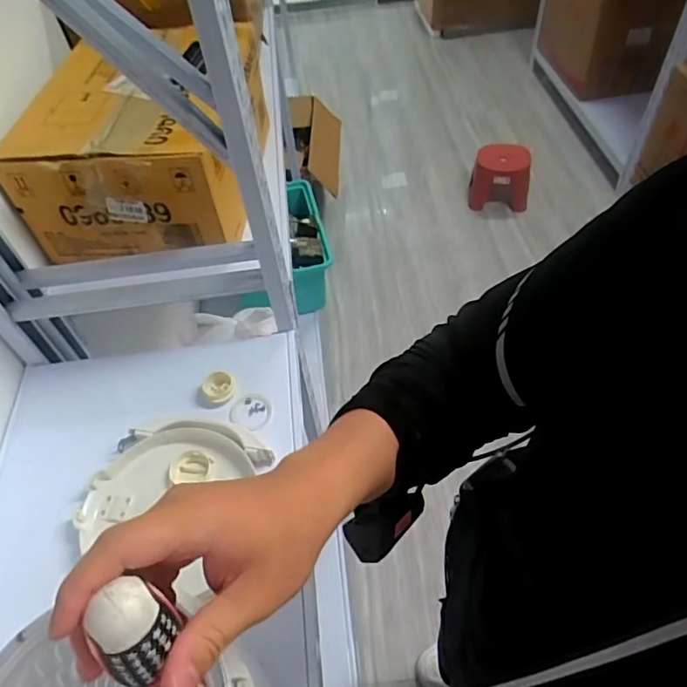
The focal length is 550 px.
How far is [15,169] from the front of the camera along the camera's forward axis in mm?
825

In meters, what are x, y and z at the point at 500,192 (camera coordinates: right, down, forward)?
(0.705, -0.678, 2.473)

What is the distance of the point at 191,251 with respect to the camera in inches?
32.01

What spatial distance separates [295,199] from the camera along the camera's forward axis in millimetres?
2169

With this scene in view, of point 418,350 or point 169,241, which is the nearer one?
point 418,350

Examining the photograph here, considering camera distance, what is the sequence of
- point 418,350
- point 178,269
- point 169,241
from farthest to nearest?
point 169,241 → point 178,269 → point 418,350

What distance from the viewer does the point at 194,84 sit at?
610 mm

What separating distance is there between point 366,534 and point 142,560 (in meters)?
0.191

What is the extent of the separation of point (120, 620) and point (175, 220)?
0.737 m

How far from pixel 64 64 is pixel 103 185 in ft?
1.049

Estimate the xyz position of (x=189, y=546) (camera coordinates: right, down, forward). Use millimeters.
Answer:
(-73, 96, 260)

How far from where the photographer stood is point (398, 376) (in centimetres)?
42.7

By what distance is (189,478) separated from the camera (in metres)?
0.705

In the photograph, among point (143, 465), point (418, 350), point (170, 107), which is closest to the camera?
point (418, 350)

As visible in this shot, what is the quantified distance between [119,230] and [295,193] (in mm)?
1355

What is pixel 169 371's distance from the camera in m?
0.884

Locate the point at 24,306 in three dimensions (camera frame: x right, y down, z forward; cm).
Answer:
(-46.0, -5.3, 79.6)

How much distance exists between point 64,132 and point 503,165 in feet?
6.445

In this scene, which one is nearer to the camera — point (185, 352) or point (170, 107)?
point (170, 107)

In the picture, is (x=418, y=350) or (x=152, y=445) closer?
(x=418, y=350)

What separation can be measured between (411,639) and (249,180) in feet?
4.454

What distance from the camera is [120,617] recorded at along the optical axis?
23.4 centimetres

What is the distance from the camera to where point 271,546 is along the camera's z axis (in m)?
0.281
